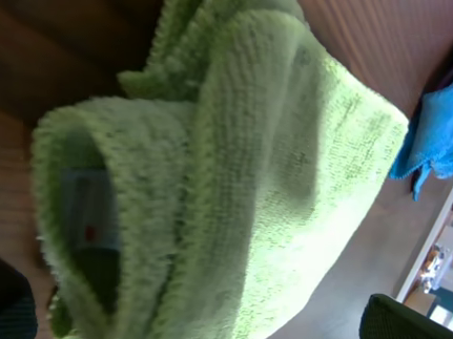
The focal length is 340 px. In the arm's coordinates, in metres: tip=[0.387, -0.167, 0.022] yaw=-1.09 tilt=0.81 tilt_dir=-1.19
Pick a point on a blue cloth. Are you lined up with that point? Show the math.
Blue cloth: at (435, 150)
Spot straight below the gripper: (190, 310)
Error right in the image ~ 0.315 m
Error up in the image ~ -0.045 m (measured parallel to the ground, though from here the point appears above the landing spot)
Image right, in the arm's axes = (cos(yaw), sin(yaw)) = (cos(-1.09), sin(-1.09)) = (0.462, -0.887)
Image up, in the arm's axes = (-sin(yaw), cos(yaw)) = (0.887, 0.462)
Move = error right * image right + error up * image up = 0.315 * (0.462, -0.887) + (-0.045) * (0.887, 0.462) = (0.106, -0.300) m
Target = tip + move = (0.387, -0.167) + (0.106, -0.300) = (0.493, -0.467) m
Length of the move = sqrt(0.106**2 + (-0.300)**2) = 0.318 m
Lined up (within 0.02 m)? 0.318 >= 0.02, so no
